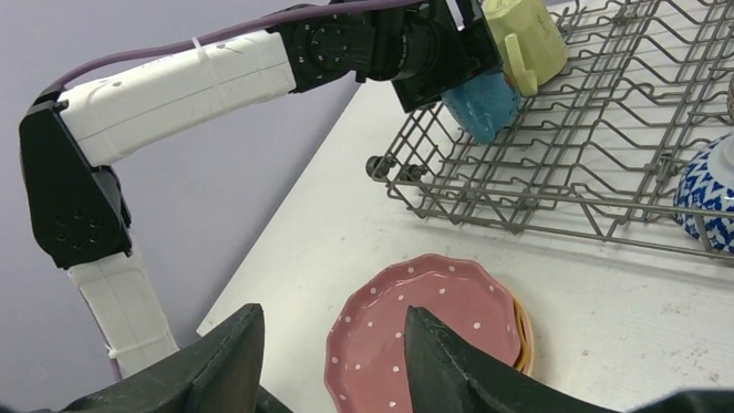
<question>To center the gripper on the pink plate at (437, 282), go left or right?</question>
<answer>right</answer>
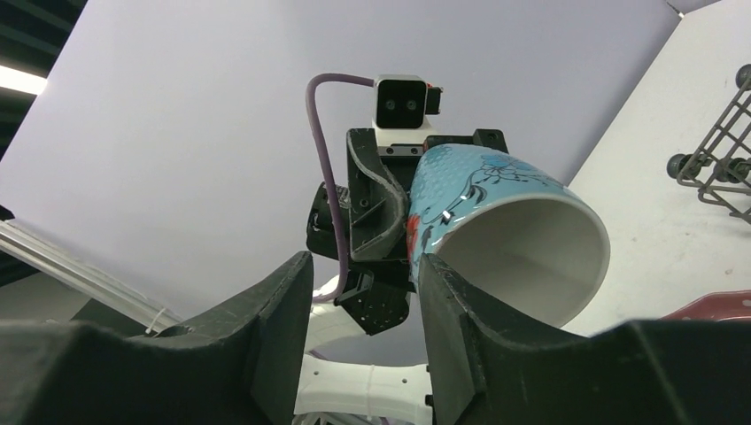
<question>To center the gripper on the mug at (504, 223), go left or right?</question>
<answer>right</answer>
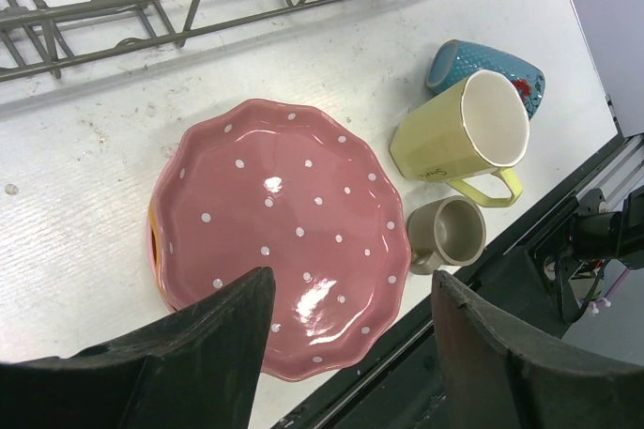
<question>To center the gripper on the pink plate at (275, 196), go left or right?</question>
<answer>left</answer>
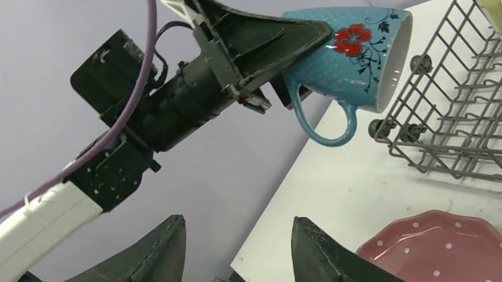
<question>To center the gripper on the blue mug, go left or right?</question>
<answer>right</answer>
